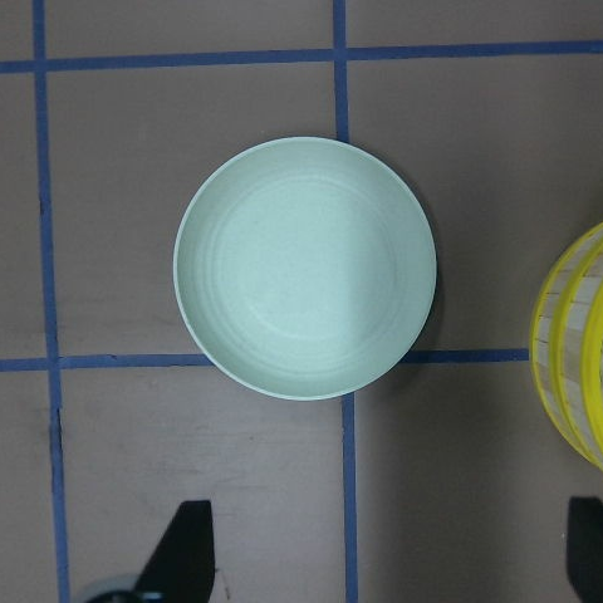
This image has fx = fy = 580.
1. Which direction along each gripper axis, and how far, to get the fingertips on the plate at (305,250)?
Left: 4 cm, up: 7 cm, forward: 31 cm
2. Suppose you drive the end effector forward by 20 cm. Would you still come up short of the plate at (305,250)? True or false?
True
